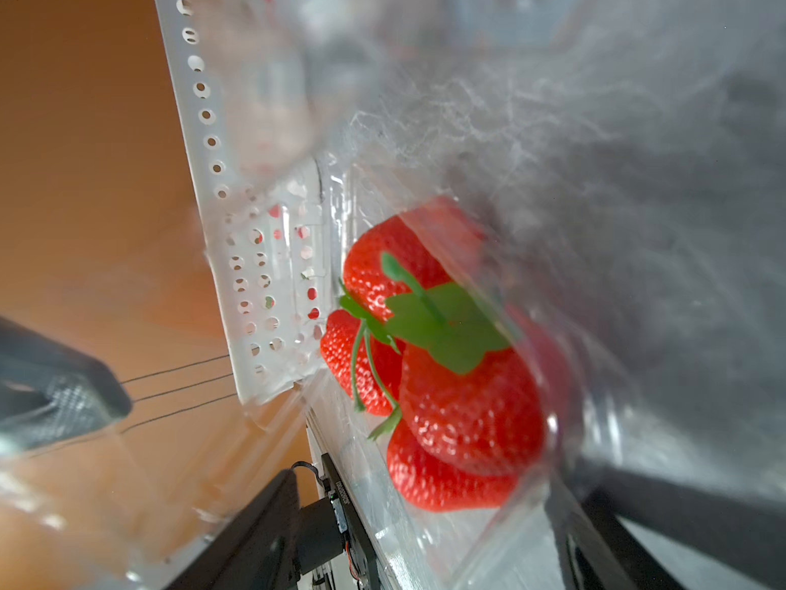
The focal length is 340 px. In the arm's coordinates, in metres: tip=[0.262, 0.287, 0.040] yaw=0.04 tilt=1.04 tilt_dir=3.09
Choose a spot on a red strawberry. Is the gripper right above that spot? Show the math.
Red strawberry: pixel (437, 487)
Where the gripper would land: (434, 485)
Offset right in the image ≈ 0.000 m
Offset up in the image ≈ -0.002 m
Image right, in the arm's axes = (cos(yaw), sin(yaw)) = (cos(0.04), sin(0.04)) = (0.999, 0.040)
Image up, in the arm's axes = (-sin(yaw), cos(yaw)) = (-0.040, 0.999)
Move = offset right × image right + offset up × image up = 0.000 × (0.999, 0.040) + (-0.002) × (-0.040, 0.999) = (0.000, -0.002) m
New position = tip + move = (0.262, 0.287) + (0.000, -0.002) = (0.262, 0.285) m
Length of the move = √(0.000² + (-0.002)²) = 0.002 m
Lined up (within 0.02 m)? 0.002 < 0.02, so yes
